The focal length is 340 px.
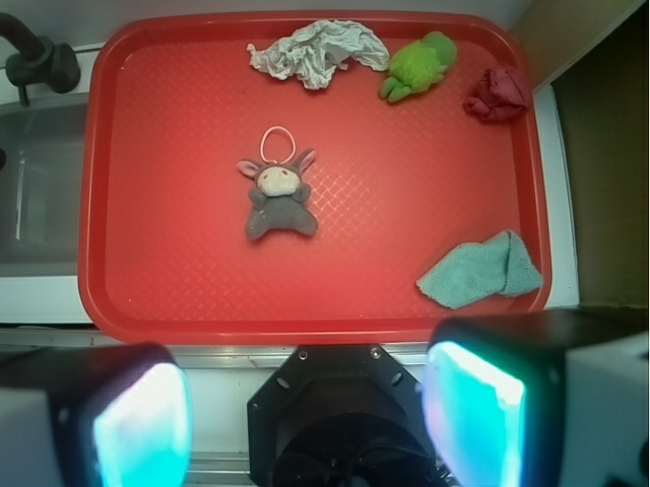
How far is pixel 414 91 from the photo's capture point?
0.983ft

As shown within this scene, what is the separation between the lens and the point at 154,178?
298 mm

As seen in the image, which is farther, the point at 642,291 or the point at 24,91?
the point at 24,91

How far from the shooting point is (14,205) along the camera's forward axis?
0.296 meters

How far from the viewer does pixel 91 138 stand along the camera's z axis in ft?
0.940

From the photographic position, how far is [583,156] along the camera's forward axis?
0.294 m

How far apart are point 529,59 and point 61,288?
48.6 centimetres

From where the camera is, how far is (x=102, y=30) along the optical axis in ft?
1.009

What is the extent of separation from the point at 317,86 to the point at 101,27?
22.3cm

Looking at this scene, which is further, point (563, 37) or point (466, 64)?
point (466, 64)

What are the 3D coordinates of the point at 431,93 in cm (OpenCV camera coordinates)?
(11.7, -14.7, 31.2)

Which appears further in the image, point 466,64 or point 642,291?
point 466,64

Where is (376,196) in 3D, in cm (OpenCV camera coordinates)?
(6.1, -4.7, 30.1)

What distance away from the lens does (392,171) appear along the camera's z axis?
0.303 meters

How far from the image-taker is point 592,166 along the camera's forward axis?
283mm

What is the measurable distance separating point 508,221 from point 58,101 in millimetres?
444

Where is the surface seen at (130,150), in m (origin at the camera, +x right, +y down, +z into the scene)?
(-0.163, -0.089, 0.300)

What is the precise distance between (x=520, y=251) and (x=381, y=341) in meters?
0.142

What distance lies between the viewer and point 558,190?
312mm

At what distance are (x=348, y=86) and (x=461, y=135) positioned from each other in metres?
0.115

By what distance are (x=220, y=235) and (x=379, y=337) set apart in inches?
6.33
